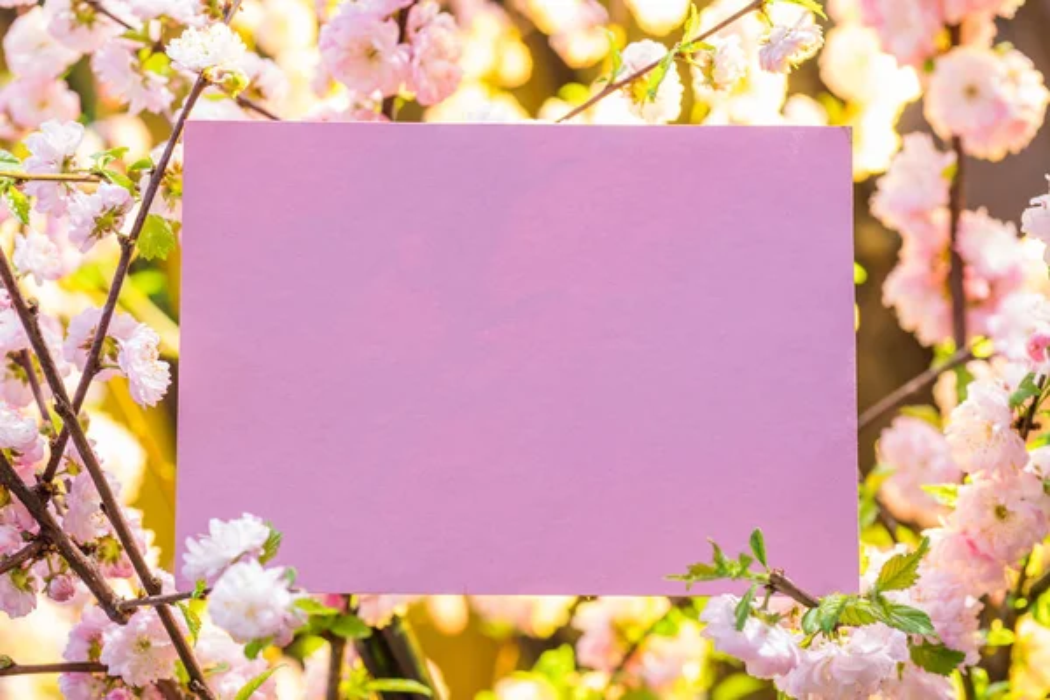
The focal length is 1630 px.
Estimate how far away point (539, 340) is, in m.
0.553
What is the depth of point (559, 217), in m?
0.556
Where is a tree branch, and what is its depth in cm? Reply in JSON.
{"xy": [956, 217], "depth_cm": 80.3}
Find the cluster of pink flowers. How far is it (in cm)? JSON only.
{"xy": [931, 240], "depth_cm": 82.0}
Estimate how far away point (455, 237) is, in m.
0.555
